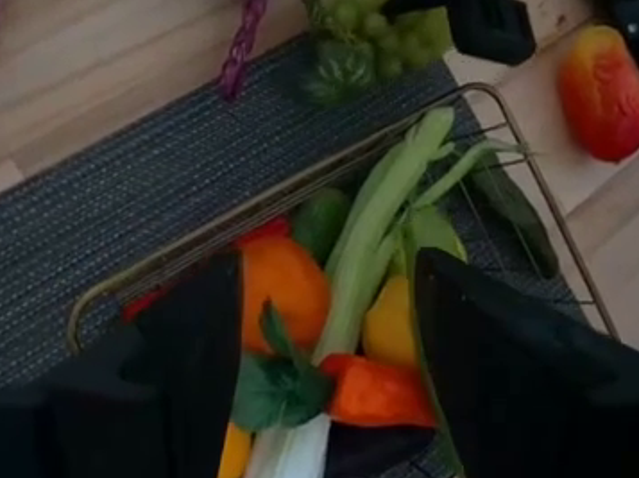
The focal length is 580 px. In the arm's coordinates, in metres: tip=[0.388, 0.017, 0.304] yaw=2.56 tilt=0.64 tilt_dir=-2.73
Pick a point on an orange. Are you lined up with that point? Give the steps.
Orange: pixel (283, 278)
Spot straight below the gripper: (128, 279)
Error right in the picture ~ 0.076 m
Error up in the picture ~ 0.000 m
Picture right, in the arm's axes = (cos(yaw), sin(yaw)) = (cos(2.56), sin(2.56)) = (-0.836, 0.549)
Picture up, in the arm's axes = (-sin(yaw), cos(yaw)) = (-0.549, -0.836)
Move = error right * picture right + error up * picture up = 0.076 * (-0.836, 0.549) + 0.000 * (-0.549, -0.836) = (-0.064, 0.042) m
Target = tip + move = (0.388, 0.017) + (-0.064, 0.042) = (0.324, 0.059) m
Length of the move = sqrt((-0.064)**2 + 0.042**2) = 0.077 m
Lined up (within 0.02 m)? 0.077 >= 0.02, so no
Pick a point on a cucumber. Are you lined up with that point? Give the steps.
Cucumber: pixel (323, 213)
Spot straight below the gripper: (128, 279)
Error right in the picture ~ 0.126 m
Error up in the picture ~ 0.045 m
Picture right, in the arm's axes = (cos(yaw), sin(yaw)) = (cos(2.56), sin(2.56)) = (-0.836, 0.549)
Picture up, in the arm's axes = (-sin(yaw), cos(yaw)) = (-0.549, -0.836)
Move = error right * picture right + error up * picture up = 0.126 * (-0.836, 0.549) + 0.045 * (-0.549, -0.836) = (-0.130, 0.032) m
Target = tip + move = (0.388, 0.017) + (-0.130, 0.032) = (0.258, 0.049) m
Length of the move = sqrt((-0.130)**2 + 0.032**2) = 0.134 m
Lined up (within 0.02 m)? 0.134 >= 0.02, so no
